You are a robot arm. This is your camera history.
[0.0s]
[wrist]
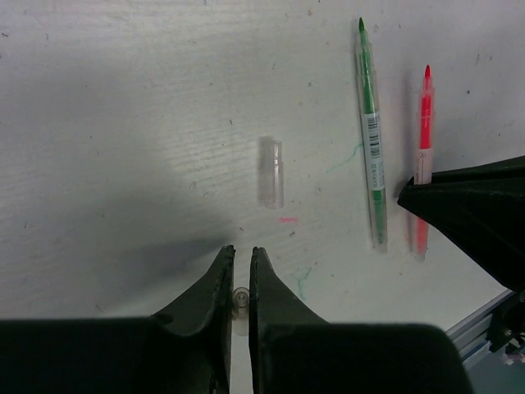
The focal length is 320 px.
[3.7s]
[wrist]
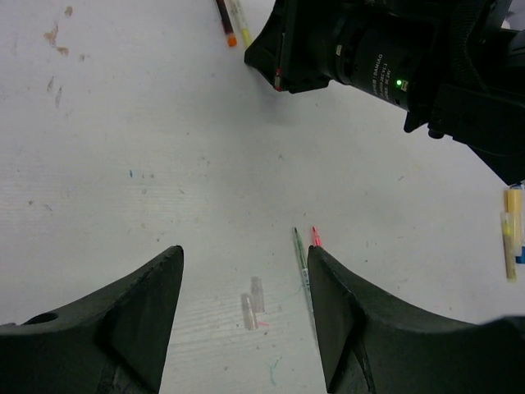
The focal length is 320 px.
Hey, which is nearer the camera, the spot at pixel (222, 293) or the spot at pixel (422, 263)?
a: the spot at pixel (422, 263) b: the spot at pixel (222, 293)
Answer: b
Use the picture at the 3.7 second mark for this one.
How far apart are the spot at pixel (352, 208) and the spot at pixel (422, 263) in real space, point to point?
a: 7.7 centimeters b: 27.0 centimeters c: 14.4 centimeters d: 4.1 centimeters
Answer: c
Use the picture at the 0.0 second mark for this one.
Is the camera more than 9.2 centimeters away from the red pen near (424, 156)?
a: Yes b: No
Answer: a
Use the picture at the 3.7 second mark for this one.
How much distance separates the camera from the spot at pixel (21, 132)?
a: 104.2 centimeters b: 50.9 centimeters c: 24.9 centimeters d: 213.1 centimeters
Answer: c
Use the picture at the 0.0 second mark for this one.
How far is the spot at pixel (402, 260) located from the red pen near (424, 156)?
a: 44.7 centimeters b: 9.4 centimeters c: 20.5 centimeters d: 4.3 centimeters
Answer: b
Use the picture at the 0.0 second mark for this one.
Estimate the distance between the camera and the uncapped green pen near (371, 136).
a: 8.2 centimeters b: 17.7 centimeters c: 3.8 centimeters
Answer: b
